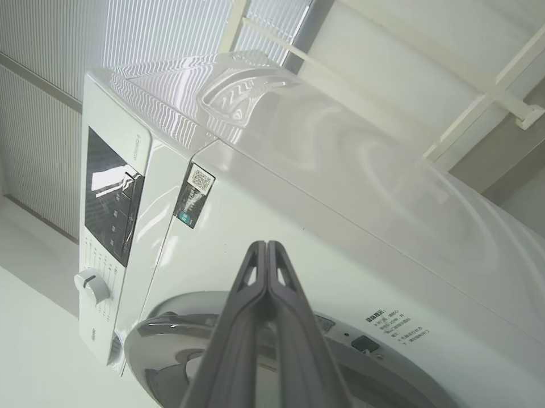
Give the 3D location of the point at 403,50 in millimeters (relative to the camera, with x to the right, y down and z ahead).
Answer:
(428, -508, 972)

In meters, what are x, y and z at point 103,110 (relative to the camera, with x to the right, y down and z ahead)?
(-0.145, -0.080, 0.236)

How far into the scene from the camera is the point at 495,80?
2.963 ft

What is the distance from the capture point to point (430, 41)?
3.064 feet

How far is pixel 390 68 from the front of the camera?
1.00 metres

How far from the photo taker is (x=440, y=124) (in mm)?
988

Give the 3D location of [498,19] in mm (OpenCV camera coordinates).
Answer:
(663, -543, 858)

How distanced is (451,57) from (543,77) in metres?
0.27

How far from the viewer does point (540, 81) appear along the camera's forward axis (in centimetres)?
87.1

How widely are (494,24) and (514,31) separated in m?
0.06

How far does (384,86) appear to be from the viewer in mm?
984

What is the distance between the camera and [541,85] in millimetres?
866

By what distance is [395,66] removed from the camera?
986mm

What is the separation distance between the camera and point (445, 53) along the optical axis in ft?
3.07

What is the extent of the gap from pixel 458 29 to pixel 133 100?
1.04 meters

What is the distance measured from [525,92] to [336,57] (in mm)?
609
